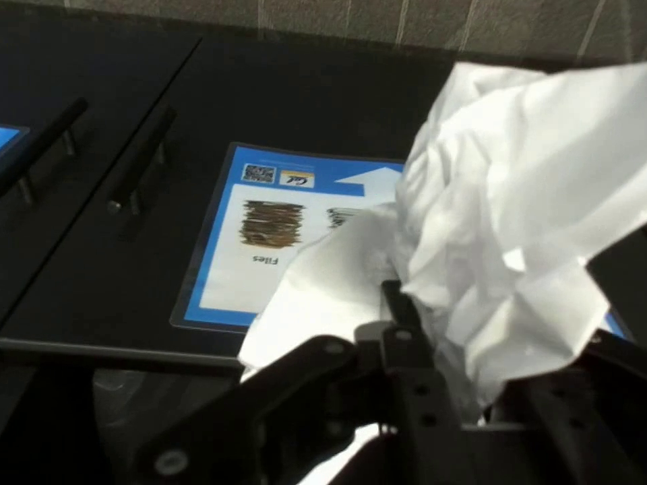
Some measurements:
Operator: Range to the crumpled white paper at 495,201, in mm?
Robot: 121 millimetres
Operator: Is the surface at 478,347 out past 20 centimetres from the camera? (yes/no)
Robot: no
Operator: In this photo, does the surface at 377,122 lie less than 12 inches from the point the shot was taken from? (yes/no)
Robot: no
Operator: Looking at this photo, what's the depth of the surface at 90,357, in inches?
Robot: 10.9 inches
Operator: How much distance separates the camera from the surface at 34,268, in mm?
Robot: 315 millimetres
